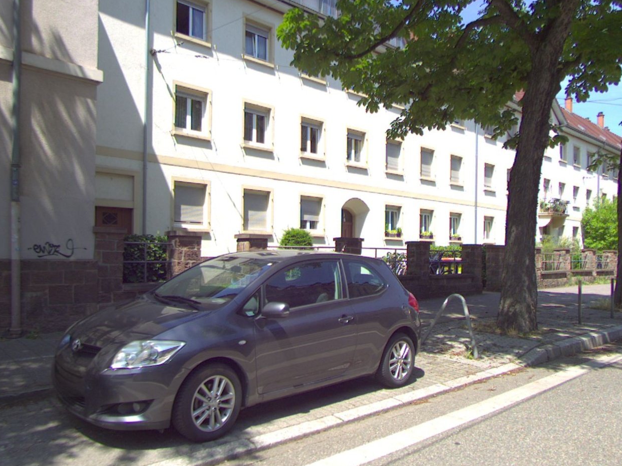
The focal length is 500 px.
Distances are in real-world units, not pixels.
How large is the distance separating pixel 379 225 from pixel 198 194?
9.29m

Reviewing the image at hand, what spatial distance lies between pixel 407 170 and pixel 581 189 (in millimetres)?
22207

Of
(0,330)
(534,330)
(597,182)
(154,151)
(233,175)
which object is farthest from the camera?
(597,182)

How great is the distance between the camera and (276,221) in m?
18.5

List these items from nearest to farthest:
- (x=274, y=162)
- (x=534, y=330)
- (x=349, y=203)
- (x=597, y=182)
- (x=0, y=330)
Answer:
(x=0, y=330) → (x=534, y=330) → (x=274, y=162) → (x=349, y=203) → (x=597, y=182)

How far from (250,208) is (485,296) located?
327 inches

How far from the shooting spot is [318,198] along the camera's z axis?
20.3m

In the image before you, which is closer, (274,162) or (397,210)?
(274,162)

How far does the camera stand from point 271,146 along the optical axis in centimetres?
1842

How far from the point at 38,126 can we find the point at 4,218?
1.47 meters

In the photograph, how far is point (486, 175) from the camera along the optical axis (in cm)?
2977

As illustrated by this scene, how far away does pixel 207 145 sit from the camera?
1654 cm

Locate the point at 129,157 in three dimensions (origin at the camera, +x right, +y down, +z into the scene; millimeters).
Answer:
(-5427, -2189, 14605)

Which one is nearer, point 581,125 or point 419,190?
point 419,190

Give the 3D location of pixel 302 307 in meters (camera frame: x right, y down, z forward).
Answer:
(-0.08, 0.68, 4.68)

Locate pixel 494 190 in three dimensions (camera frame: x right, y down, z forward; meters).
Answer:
(10.72, -2.40, 30.08)

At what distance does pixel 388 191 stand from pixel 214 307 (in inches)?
773

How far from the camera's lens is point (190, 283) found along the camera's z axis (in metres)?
5.40

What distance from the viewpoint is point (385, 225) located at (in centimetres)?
2297

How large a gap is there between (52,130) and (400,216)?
18287mm

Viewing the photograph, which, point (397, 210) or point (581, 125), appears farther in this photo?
point (581, 125)

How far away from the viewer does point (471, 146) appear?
28429mm

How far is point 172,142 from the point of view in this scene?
1563 centimetres
